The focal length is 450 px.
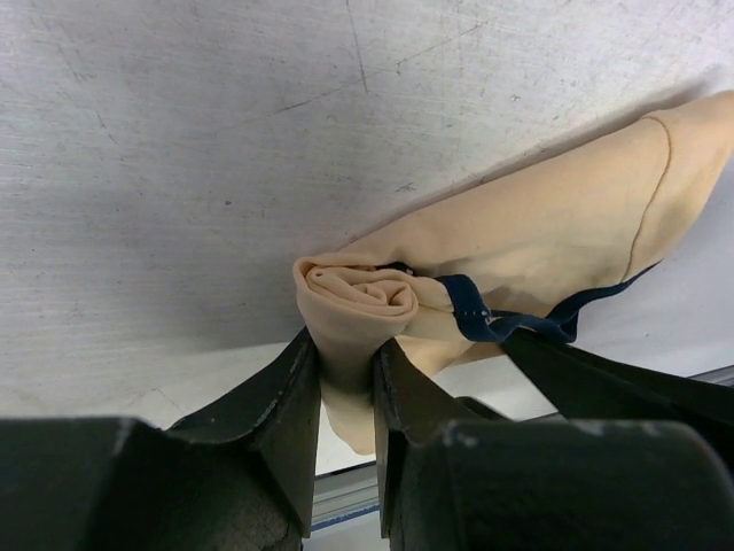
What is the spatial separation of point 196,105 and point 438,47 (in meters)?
0.051

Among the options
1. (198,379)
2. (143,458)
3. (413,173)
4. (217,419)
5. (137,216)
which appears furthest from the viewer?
(198,379)

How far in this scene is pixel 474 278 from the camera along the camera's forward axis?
5.61 inches

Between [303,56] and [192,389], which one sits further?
[192,389]

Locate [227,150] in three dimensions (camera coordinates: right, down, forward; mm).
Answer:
(-28, -27, 93)

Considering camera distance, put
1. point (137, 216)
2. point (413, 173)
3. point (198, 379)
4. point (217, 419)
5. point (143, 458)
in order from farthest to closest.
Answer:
point (198, 379) > point (413, 173) > point (137, 216) > point (217, 419) > point (143, 458)

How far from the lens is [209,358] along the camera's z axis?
14.1 cm

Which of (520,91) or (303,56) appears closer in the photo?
(303,56)

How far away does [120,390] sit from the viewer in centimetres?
13.6

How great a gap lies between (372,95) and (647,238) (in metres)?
0.115

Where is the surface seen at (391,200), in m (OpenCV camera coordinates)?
(0.007, -0.021, 0.121)

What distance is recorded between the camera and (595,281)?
17.7 centimetres

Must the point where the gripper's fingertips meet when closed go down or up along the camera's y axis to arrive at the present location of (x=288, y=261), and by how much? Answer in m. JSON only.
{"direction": "up", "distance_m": 0.022}

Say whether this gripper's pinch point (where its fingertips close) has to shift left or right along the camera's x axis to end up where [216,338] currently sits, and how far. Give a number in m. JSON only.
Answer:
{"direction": "left", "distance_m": 0.039}

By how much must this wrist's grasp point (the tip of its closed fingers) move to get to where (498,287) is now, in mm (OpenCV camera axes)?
(51, -15, 5)

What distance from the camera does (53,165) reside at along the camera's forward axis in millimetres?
82

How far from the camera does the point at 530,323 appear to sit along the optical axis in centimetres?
16.5

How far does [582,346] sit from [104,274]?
24.7 centimetres

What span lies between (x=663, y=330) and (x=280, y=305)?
279 millimetres

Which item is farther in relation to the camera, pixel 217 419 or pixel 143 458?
pixel 217 419

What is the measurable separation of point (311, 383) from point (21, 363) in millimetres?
78

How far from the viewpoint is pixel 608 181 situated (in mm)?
131

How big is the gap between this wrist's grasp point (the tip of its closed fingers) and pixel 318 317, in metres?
0.034

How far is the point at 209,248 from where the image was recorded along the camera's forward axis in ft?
0.360

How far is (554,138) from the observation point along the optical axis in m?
0.127

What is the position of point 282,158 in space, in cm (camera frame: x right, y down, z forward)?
(-1.8, -2.7, 10.0)

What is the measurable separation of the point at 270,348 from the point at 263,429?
8.3cm
